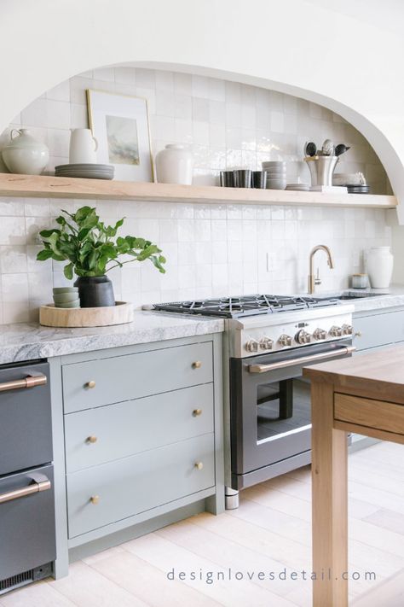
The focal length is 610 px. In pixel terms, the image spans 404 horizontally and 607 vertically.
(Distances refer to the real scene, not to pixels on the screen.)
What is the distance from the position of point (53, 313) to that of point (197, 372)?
2.23 ft

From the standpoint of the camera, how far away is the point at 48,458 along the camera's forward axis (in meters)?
2.25

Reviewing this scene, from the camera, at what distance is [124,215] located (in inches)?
126

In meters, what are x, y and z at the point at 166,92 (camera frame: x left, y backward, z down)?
(0.19, -3.37, -1.15)

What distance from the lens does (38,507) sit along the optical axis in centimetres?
223

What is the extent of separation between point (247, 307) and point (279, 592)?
1.29m

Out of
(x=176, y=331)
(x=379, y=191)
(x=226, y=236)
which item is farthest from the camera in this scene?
(x=379, y=191)

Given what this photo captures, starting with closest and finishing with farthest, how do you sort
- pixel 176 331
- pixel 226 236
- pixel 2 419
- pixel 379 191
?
pixel 2 419
pixel 176 331
pixel 226 236
pixel 379 191

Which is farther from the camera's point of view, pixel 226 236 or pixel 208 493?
pixel 226 236

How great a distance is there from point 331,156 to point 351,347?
4.31 feet

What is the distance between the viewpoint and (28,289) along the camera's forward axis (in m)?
2.90

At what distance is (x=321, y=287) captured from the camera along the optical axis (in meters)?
4.21

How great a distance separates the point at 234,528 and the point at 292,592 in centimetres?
53

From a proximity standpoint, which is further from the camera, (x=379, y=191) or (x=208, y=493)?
(x=379, y=191)

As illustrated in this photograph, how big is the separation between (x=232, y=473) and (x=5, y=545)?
107 centimetres

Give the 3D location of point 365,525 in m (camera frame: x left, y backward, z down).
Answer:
(-0.71, -2.67, 0.96)

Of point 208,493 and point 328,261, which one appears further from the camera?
point 328,261

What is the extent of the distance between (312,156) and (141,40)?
147 cm

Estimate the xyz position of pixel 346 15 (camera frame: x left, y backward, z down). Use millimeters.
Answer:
(-864, -3670, -1718)

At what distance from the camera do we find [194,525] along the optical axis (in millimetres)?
2742

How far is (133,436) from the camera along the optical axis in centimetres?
250

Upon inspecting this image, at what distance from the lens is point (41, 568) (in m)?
2.31

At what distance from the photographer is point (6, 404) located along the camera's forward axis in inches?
84.0
